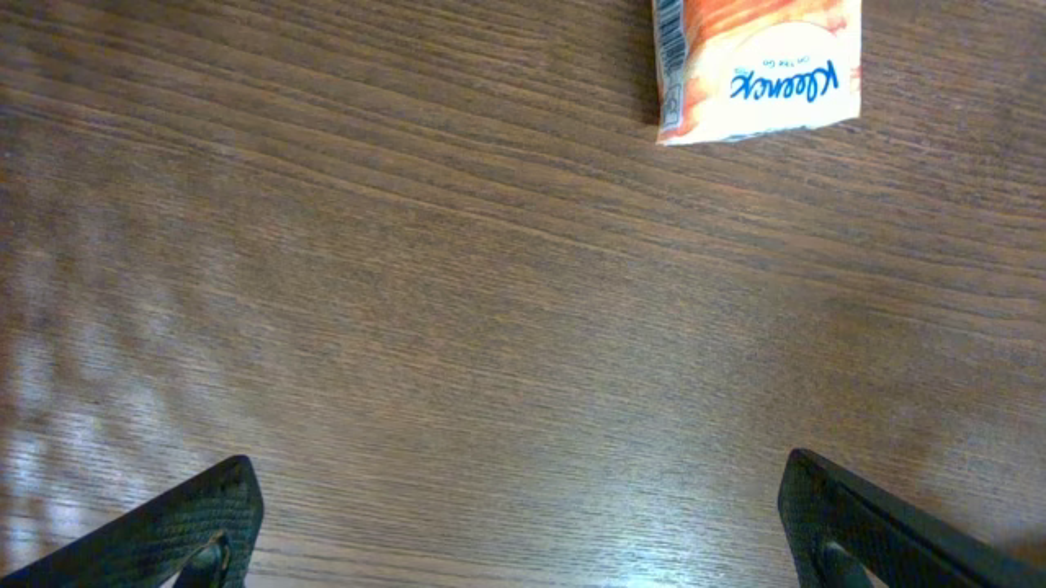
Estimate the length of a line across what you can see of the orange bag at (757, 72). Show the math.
True size ~ 5.3 cm
Opposite edges: (659, 72), (860, 72)
Size in pixels = 860 - 659 = 201 px
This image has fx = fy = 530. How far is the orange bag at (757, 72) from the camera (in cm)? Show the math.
Distance = focal length * true size / size in pixels = 530 * 5.3 / 201 = 14.0 cm
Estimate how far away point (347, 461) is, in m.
0.204
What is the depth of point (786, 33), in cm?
13.9
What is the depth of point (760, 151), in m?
0.179
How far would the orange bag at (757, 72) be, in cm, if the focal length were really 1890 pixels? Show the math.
Distance = focal length * true size / size in pixels = 1890 * 5.3 / 201 = 49.8 cm
